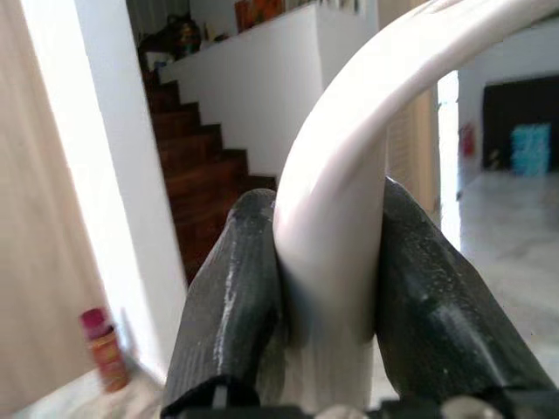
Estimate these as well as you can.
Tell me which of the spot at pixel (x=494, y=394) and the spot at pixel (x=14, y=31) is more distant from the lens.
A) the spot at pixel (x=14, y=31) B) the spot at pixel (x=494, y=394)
A
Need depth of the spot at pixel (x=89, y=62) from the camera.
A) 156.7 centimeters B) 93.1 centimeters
B
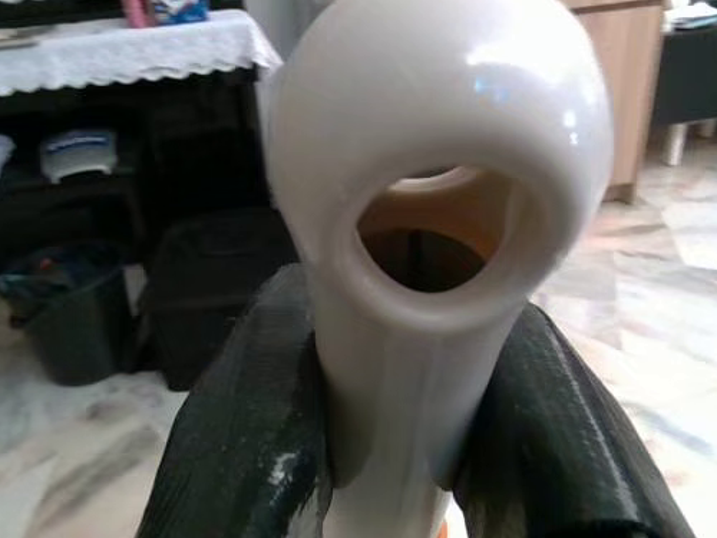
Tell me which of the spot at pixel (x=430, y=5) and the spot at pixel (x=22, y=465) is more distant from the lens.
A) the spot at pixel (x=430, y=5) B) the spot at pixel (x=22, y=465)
B
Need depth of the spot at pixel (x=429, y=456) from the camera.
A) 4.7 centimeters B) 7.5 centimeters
B
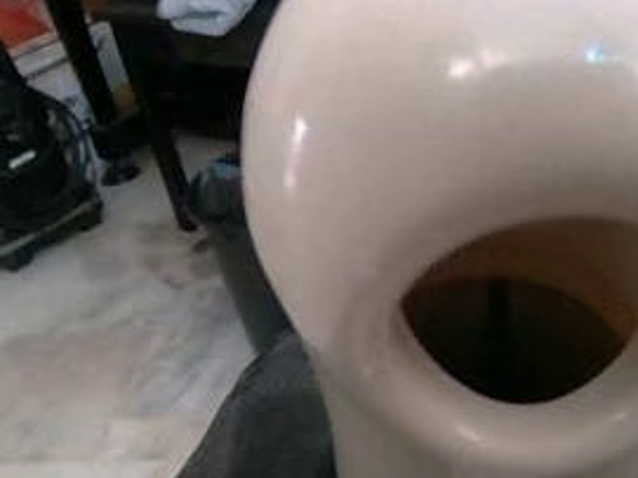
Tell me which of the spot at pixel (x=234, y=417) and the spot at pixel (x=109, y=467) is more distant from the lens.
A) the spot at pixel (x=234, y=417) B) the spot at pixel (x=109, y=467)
B
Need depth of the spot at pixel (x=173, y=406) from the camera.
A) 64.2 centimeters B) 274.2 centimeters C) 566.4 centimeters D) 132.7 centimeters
D
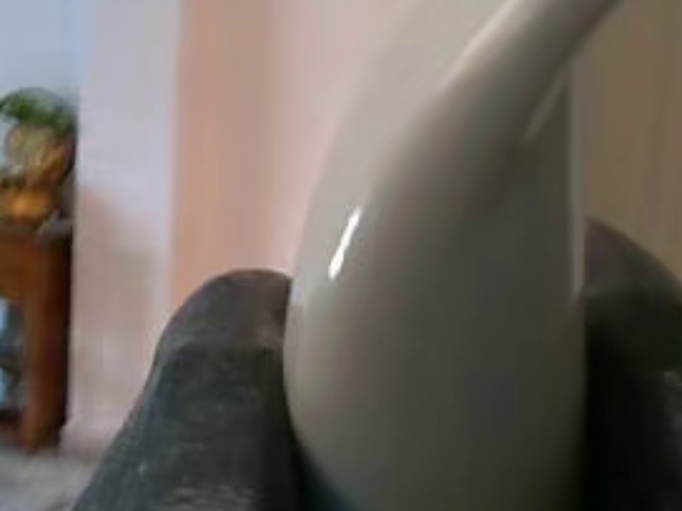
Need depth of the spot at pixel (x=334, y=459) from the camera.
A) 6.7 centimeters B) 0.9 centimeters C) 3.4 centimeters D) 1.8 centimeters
A
